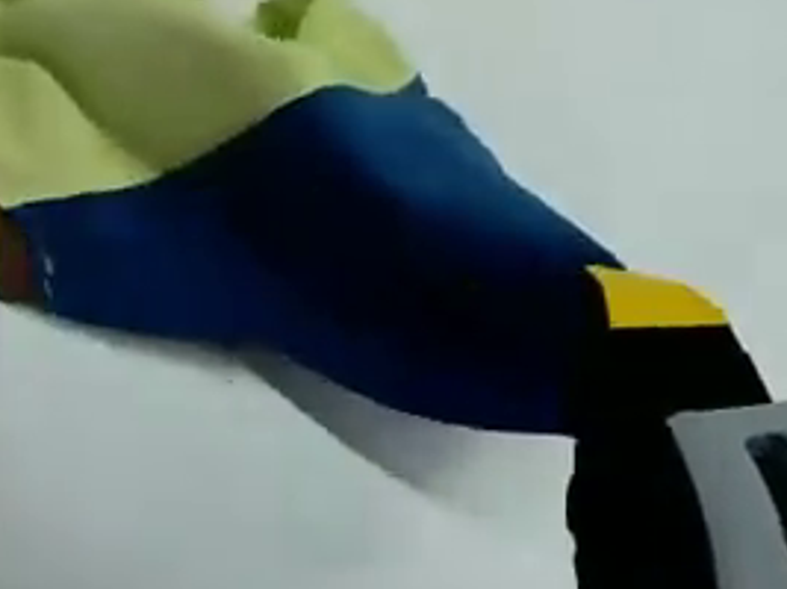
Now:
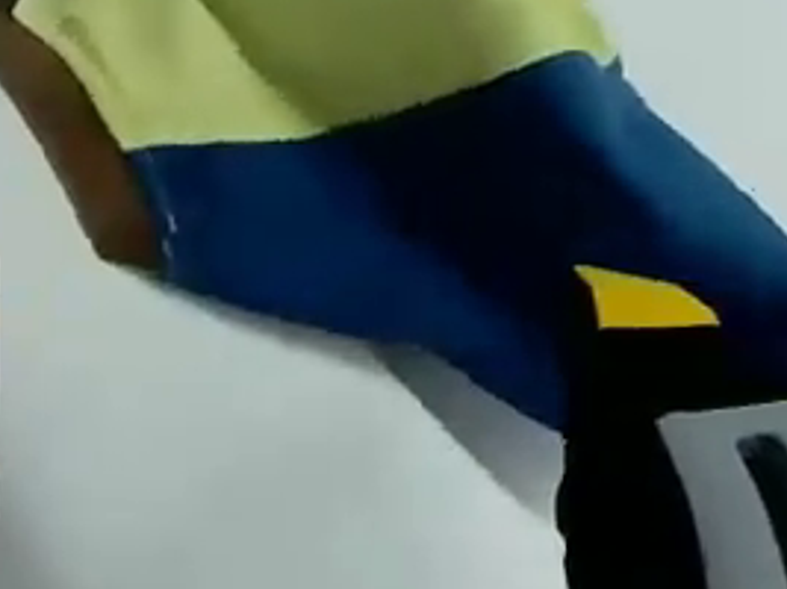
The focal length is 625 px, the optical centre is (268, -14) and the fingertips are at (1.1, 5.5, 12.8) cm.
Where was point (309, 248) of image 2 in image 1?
[161, 275]
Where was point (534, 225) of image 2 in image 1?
[329, 235]
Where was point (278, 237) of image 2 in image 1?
[134, 267]
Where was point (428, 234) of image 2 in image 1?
[257, 254]
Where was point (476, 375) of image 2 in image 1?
[330, 373]
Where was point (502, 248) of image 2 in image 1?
[312, 258]
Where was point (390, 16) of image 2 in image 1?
[189, 75]
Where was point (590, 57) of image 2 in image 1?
[355, 88]
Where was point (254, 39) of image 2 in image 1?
[96, 105]
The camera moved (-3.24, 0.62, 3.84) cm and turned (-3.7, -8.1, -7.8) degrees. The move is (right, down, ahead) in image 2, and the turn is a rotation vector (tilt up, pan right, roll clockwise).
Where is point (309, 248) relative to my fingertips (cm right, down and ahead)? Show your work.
Same point in image 1: (161, 275)
Lens distortion: too large to triangulate
Estimated depth ≈ 16.1 cm
Right of the camera ≈ 1.1 cm
Down from the camera ≈ 7.2 cm
From the fingertips = (right, down, depth) - fingertips = (1.1, 7.2, 16.1) - (1.1, 5.5, 12.8) = (0.0, 1.7, 3.3) cm
Between the fingers? no
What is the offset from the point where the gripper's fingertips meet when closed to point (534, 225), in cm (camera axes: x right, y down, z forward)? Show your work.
Same point in image 1: (329, 235)
Lens distortion: too large to triangulate
Estimated depth ≈ 13.6 cm
Right of the camera ≈ 6.6 cm
Down from the camera ≈ 5.9 cm
From the fingertips = (right, down, depth) - fingertips = (6.6, 5.9, 13.6) - (1.1, 5.5, 12.8) = (5.5, 0.4, 0.8) cm
Between the fingers? no
